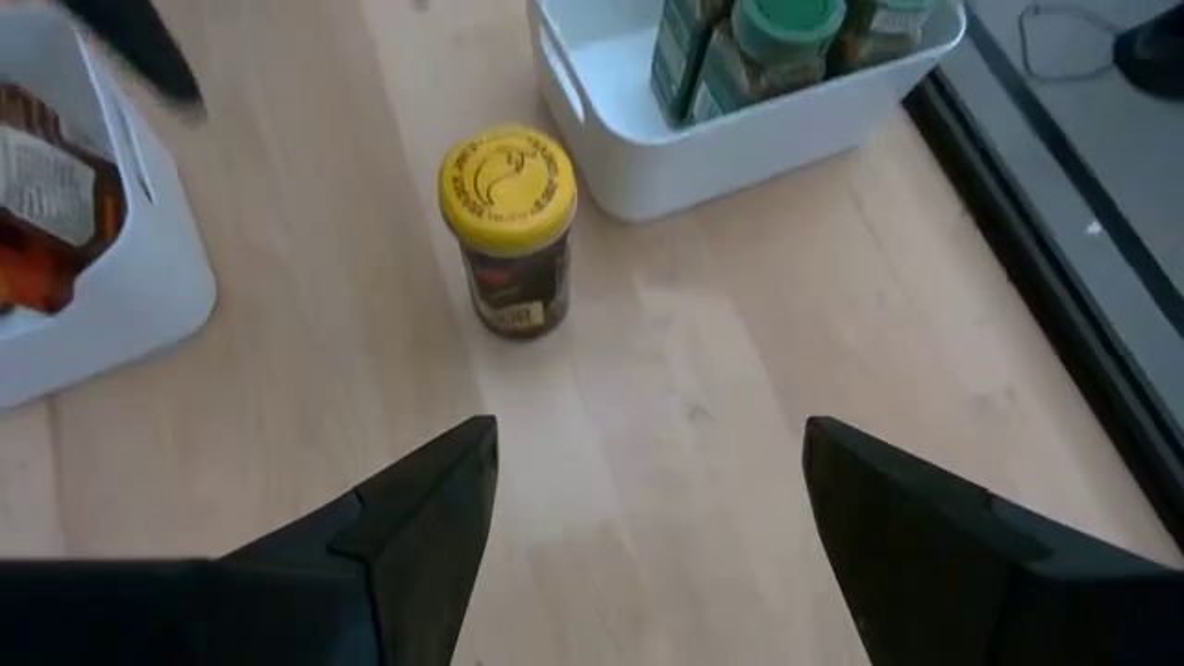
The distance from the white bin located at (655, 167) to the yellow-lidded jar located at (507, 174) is 3.5 in.
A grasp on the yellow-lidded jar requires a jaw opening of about 1.5 in.
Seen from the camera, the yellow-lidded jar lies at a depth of 8.2 in.
